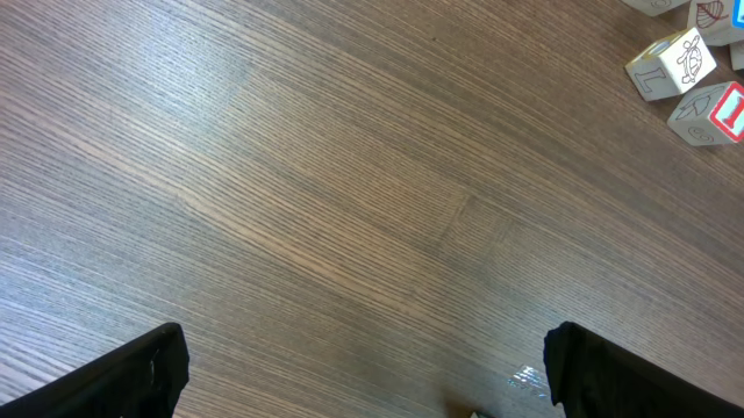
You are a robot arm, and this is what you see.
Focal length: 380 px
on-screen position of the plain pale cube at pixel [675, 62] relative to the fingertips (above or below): Above.
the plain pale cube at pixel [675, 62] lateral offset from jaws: 191 millimetres to the right.
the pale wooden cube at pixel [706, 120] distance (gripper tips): 283 millimetres.
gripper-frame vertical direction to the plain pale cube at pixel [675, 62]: Up.
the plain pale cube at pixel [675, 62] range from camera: 235 millimetres.
